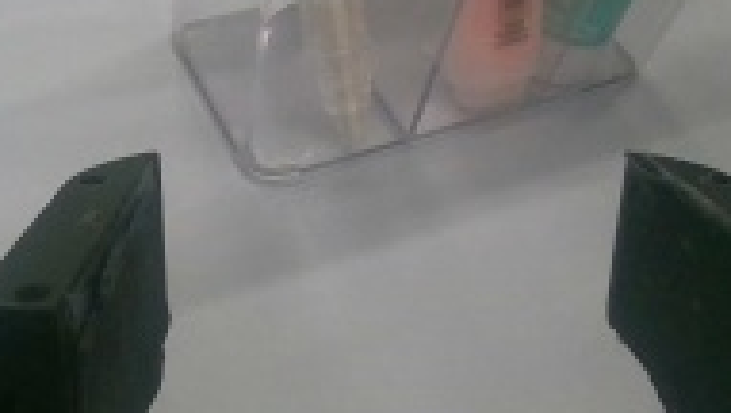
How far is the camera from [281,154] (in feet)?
0.644

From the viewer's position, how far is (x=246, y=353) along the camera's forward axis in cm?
17.0

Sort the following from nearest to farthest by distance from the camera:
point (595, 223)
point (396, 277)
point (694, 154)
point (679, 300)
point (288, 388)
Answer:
1. point (679, 300)
2. point (288, 388)
3. point (396, 277)
4. point (595, 223)
5. point (694, 154)

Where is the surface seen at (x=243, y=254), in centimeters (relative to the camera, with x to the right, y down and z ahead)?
(-2.8, 1.1, 18.5)

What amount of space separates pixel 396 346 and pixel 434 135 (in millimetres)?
64

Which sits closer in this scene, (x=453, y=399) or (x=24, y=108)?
(x=453, y=399)

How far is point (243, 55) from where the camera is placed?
19.8 cm

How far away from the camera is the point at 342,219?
0.645ft

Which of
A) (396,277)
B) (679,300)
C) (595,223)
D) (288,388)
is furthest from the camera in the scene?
(595,223)

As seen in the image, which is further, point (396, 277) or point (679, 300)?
point (396, 277)

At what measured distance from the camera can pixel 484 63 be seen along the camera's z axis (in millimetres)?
201

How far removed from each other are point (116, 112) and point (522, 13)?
100 millimetres

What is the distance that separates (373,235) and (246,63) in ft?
0.170

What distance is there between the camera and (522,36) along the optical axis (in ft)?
0.657

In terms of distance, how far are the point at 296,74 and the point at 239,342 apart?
0.187 ft

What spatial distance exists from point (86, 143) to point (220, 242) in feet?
0.140

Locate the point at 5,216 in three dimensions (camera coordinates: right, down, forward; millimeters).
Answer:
(-80, 2, 178)

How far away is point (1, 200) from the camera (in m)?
0.180

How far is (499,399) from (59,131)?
0.119 meters

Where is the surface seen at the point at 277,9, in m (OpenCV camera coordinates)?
(-0.017, -0.037, 0.155)

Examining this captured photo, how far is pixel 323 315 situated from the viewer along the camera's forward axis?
0.589ft

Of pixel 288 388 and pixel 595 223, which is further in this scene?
pixel 595 223

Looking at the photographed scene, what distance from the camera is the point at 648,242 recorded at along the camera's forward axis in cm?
10.0
